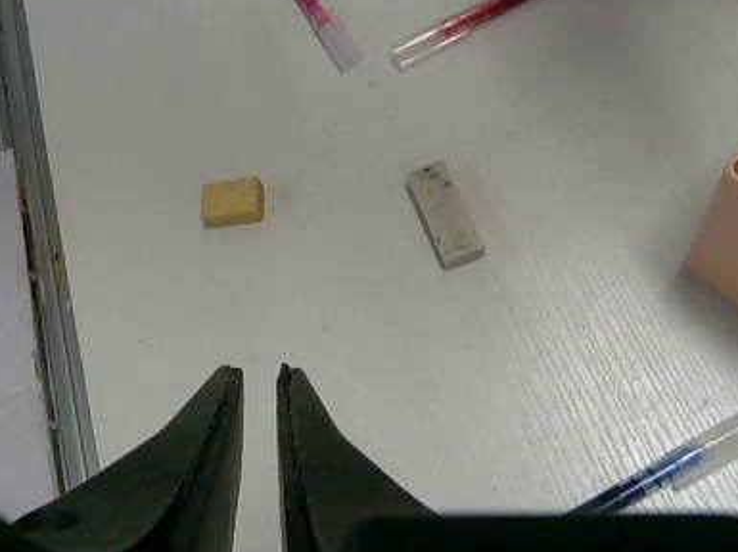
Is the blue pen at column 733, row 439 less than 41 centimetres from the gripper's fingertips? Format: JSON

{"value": true}

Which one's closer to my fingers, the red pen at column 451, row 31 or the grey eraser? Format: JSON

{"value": "grey eraser"}

